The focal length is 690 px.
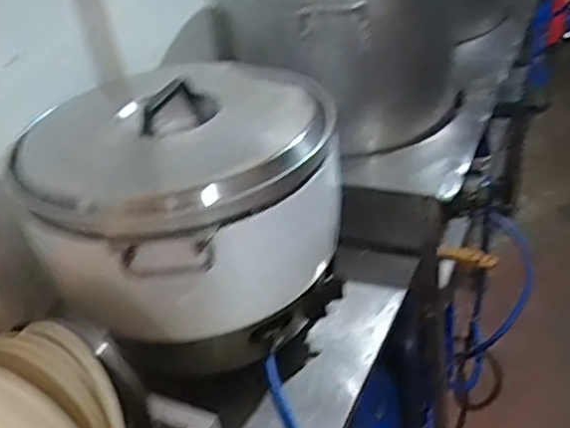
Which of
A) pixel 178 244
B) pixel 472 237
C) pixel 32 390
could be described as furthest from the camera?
pixel 472 237

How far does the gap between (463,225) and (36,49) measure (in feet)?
3.168

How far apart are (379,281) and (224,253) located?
48.4 centimetres

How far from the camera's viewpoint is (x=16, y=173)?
100.4 centimetres

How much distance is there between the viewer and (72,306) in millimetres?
1078

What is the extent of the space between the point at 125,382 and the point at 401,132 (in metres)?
1.088

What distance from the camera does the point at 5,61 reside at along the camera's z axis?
47.61 inches

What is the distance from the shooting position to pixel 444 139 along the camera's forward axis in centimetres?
143.1

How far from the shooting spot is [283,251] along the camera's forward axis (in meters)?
1.117

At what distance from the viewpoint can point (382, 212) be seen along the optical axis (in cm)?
129.1

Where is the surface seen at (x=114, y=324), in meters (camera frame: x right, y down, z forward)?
(-0.259, 0.169, 1.053)

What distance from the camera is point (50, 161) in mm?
1015

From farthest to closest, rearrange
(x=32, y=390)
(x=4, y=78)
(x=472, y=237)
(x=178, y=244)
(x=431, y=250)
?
(x=472, y=237) > (x=431, y=250) > (x=4, y=78) > (x=178, y=244) > (x=32, y=390)

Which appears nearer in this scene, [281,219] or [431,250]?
[281,219]

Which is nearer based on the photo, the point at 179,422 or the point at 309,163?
the point at 179,422

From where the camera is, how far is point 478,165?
1805mm

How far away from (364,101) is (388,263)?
373mm

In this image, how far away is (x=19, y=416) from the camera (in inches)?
27.45

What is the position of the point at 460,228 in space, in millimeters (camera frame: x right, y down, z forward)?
(409, 33, 1578)

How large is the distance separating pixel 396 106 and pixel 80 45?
0.733 m

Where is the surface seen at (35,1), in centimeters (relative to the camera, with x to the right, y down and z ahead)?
(-43.0, -36.7, 123.4)

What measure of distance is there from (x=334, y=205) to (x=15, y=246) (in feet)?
1.650
